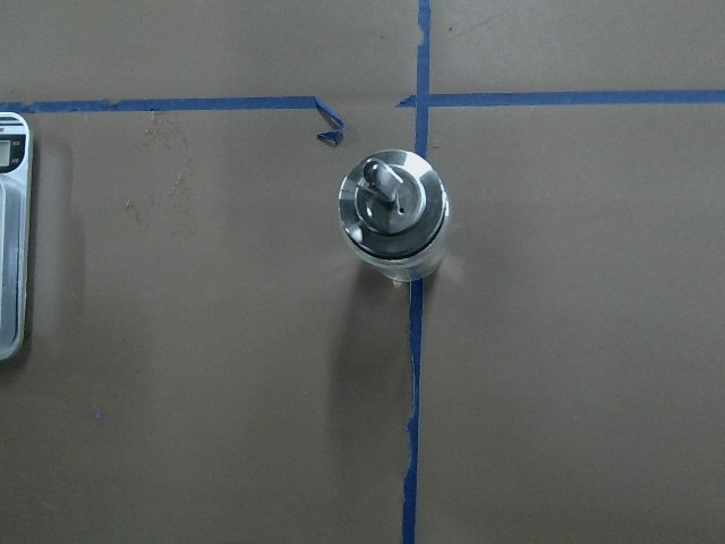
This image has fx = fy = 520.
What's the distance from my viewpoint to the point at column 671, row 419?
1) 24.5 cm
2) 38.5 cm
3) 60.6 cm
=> 2) 38.5 cm
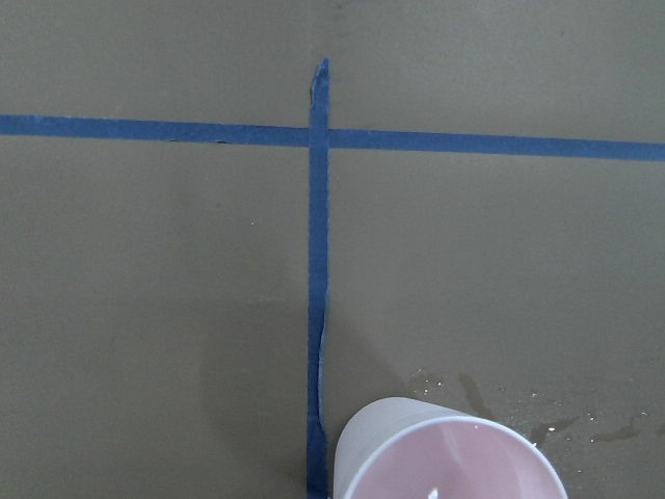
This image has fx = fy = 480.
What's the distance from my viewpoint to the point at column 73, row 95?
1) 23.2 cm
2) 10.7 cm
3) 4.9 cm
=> 1) 23.2 cm
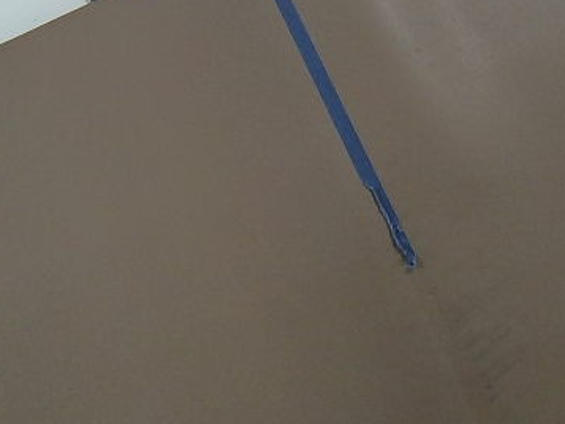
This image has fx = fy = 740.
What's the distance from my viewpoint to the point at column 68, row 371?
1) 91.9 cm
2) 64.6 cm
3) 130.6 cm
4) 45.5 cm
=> 4) 45.5 cm
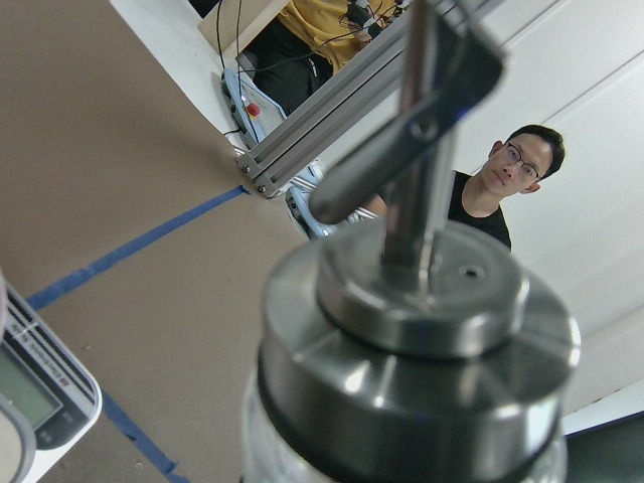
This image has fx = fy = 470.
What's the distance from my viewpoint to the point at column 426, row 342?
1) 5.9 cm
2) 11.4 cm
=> 2) 11.4 cm
